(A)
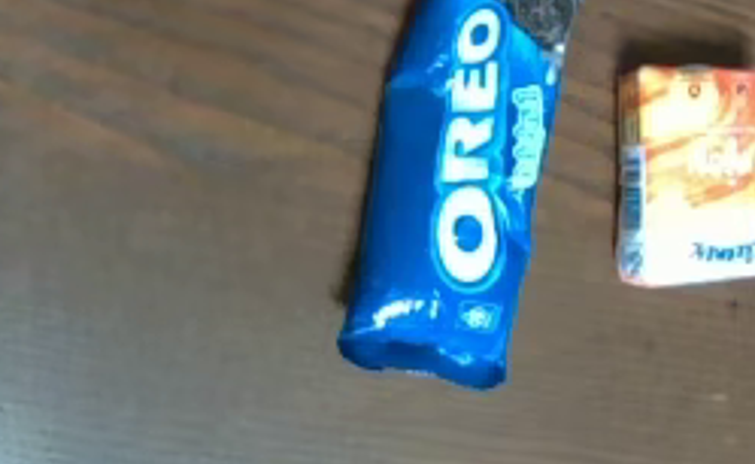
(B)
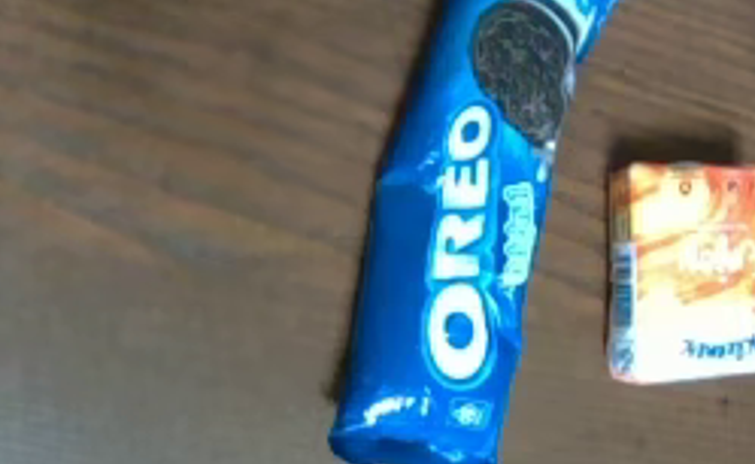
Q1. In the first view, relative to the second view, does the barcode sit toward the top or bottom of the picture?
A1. Top

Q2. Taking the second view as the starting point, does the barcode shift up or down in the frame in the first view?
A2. Up

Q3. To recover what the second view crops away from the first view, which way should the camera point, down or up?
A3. Down

